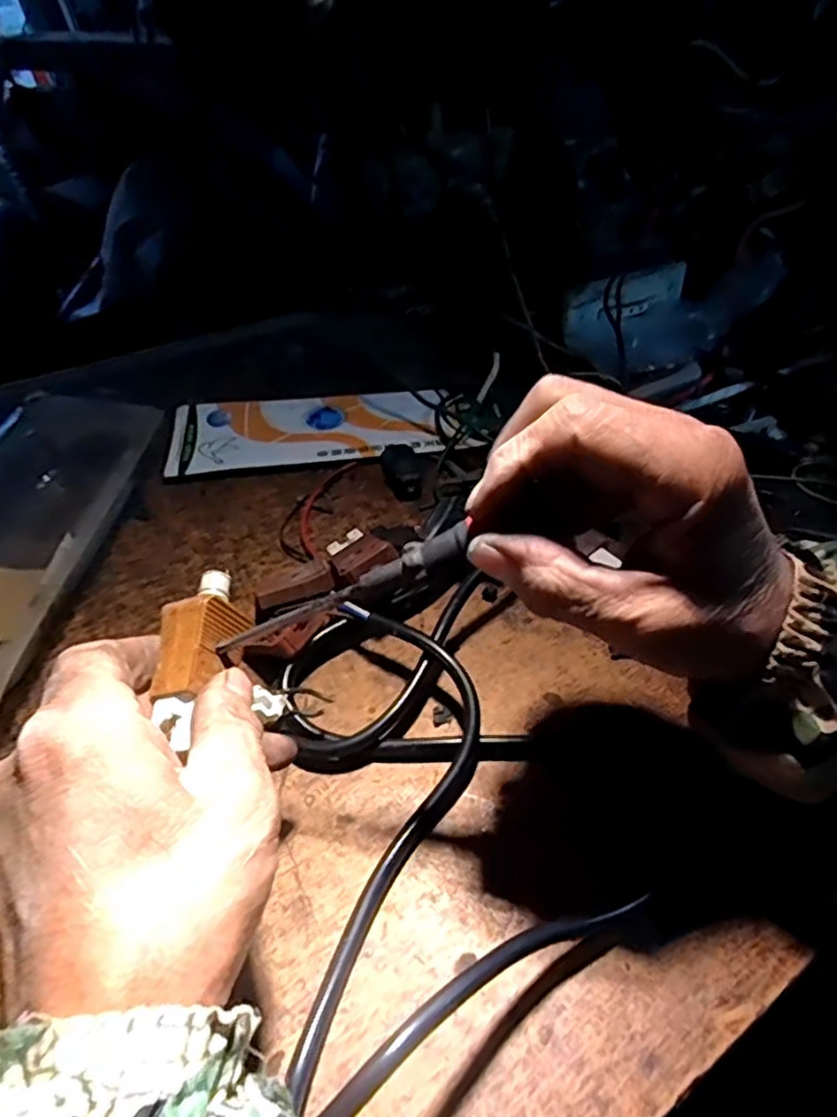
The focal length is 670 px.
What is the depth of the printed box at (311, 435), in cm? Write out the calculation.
Opposite edges: (170, 437), (461, 408)
True size ≈ 21.5 cm
Size in pixels = √((461 − 170)² + (437 − 408)²) = 292 px
Depth = focal length × true size / size in pixels = 670 × 21.5 / 292 = 49.3 cm
